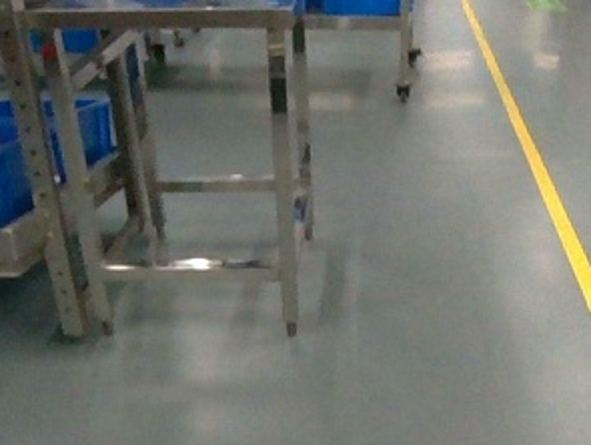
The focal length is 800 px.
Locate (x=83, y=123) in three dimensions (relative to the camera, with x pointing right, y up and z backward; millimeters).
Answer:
(-606, 279, -2422)

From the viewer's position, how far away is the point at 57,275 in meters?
1.933

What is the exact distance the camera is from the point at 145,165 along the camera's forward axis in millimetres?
2475

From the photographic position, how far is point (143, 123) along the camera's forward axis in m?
2.422

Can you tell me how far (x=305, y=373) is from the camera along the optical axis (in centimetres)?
184.3

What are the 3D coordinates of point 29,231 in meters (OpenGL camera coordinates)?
(-0.583, -0.024, -1.833)

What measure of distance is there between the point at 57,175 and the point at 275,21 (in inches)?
24.29

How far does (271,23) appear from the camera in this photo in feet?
5.542

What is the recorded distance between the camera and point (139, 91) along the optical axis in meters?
2.376

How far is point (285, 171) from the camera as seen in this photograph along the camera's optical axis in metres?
1.811

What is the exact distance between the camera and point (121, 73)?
2345mm

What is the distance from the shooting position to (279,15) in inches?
65.90

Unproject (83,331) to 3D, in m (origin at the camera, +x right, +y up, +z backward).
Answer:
(-0.518, -0.271, -2.002)
